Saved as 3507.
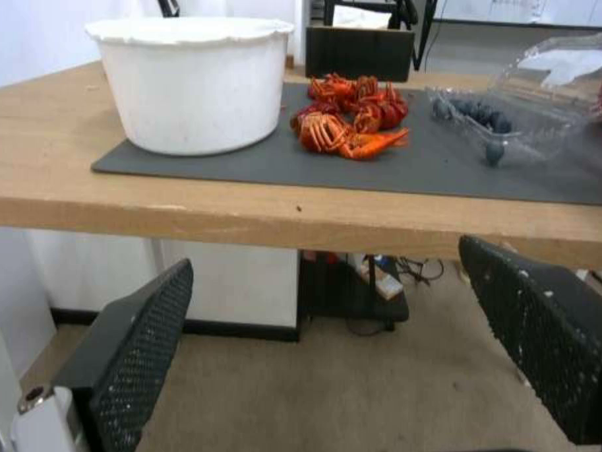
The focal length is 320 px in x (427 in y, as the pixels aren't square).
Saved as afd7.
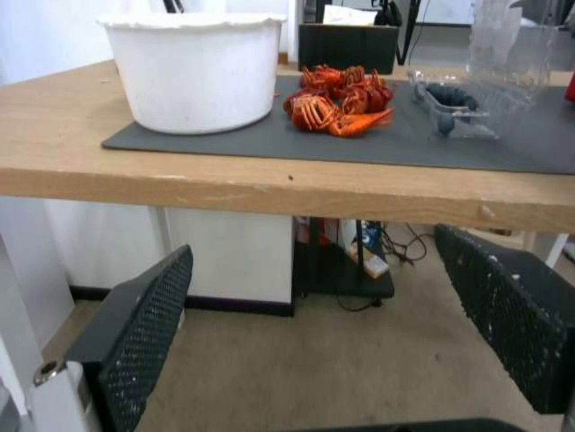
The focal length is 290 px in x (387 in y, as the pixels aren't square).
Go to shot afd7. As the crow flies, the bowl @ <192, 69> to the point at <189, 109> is 36 mm.
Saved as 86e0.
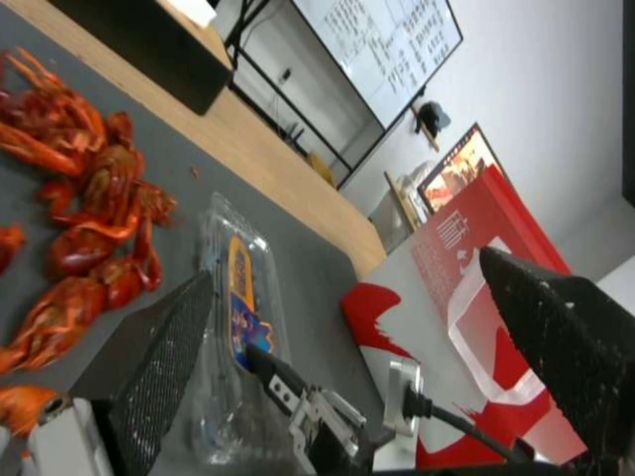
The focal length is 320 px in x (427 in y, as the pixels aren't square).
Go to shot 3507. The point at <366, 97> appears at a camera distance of 493 mm.
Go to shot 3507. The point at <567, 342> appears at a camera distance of 74 mm.
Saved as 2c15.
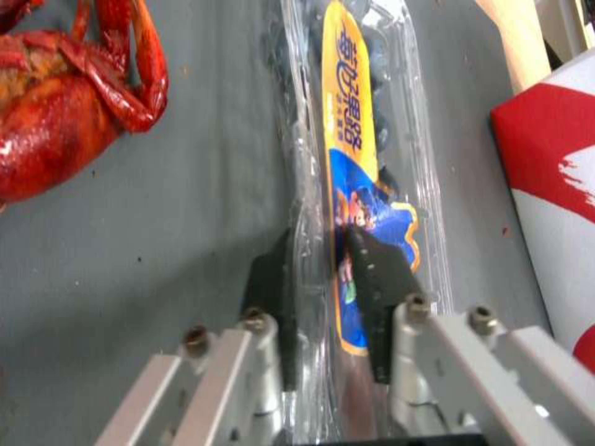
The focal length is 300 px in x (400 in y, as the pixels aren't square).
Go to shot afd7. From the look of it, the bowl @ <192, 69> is 310 mm from the camera.
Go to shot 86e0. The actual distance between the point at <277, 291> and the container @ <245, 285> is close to 59 mm.
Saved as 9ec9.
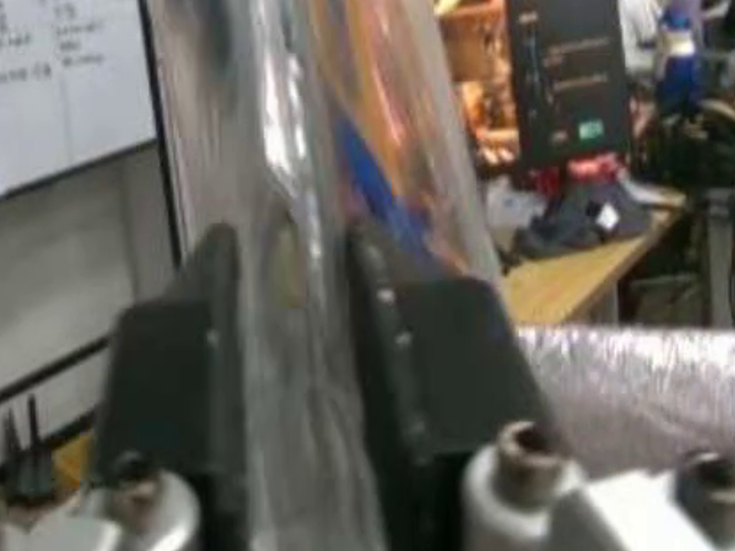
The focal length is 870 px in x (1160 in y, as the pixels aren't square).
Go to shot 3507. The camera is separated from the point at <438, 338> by 1258 mm.
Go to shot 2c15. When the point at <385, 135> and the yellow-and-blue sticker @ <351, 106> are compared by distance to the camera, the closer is the yellow-and-blue sticker @ <351, 106>.
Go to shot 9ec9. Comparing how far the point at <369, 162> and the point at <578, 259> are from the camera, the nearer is the point at <369, 162>.
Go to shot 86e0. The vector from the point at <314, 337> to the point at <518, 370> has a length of 248 mm.
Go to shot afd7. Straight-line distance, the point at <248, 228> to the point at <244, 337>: 325 mm.
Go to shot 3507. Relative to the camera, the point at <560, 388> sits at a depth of 77 mm.
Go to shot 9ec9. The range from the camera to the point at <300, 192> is 133 mm.
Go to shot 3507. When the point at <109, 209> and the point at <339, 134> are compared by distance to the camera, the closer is the point at <109, 209>.
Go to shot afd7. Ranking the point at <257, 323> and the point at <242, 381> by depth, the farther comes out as the point at <257, 323>.
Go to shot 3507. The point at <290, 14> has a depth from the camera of 772 mm.
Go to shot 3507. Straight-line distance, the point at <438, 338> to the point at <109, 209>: 1251 mm.
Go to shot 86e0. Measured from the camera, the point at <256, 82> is 2499 mm away.
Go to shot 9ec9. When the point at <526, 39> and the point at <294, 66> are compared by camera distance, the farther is the point at <526, 39>.
